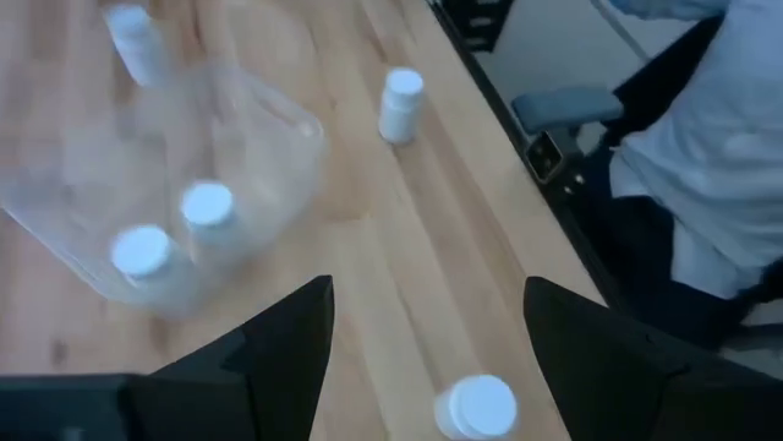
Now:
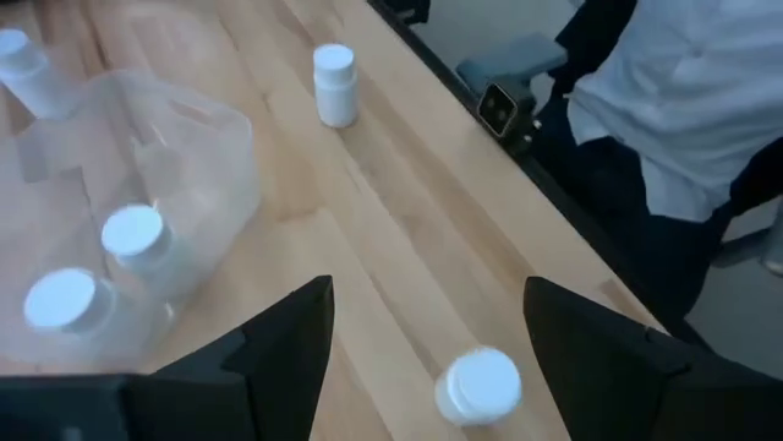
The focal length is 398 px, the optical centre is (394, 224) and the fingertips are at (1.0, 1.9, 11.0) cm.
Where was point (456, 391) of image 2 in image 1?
[457, 410]
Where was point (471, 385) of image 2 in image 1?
[471, 407]
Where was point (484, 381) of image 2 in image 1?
[483, 405]
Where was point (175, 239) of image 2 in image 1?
[236, 219]
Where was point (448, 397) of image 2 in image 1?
[448, 414]
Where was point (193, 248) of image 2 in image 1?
[248, 229]
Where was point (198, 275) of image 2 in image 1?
[247, 253]
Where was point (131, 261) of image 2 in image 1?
[198, 229]
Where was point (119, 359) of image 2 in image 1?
[167, 309]
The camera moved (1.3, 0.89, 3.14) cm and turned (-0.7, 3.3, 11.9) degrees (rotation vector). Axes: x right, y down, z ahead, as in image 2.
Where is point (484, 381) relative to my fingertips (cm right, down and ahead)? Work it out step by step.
In image 1: (483, 405)
Lens distortion: small
Corrected for the turn = (483, 405) rotated by (0.7, -3.3, -11.9) degrees = (493, 377)
Disparity in x = 493 - 484 = 9 px, too small to triangulate
Depth ≈ 23.3 cm
Right of the camera = (x - centre x) * depth / focal length = (484 - 394) * 23.3 / 398 = 5.3 cm
Down from the camera = (y - centre y) * depth / focal length = (381 - 224) * 23.3 / 398 = 9.2 cm
Offset = (right, down, depth) - fingertips = (5.3, 9.2, 23.3) - (1.0, 1.9, 11.0) = (4.3, 7.3, 12.3) cm
Between the fingers? no
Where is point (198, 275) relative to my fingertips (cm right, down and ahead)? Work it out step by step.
In image 1: (247, 253)
Lens distortion: small
Corrected for the turn = (247, 253) rotated by (0.7, -3.3, -11.9) degrees = (230, 281)
Disparity in x = 230 - 198 = 32 px
Pixels from centre = 230 - 394 = -164 px
Depth = (focal length * move right - pixels from centre * move ahead) / disparity = (398 * 1.3 - (-164) * 3.14) / 32 = (517.4 - (-514.96)) / 32 = 1032.36 / 32 = 32.3 cm
Right of the camera = (x - centre x) * depth / focal length = (198 - 394) * 32.3 / 398 = -15.9 cm
Down from the camera = (y - centre y) * depth / focal length = (275 - 224) * 32.3 / 398 = 4.1 cm
Offset = (right, down, depth) - fingertips = (-15.9, 4.1, 32.3) - (1.0, 1.9, 11.0) = (-16.9, 2.2, 21.3) cm
Between the fingers? no
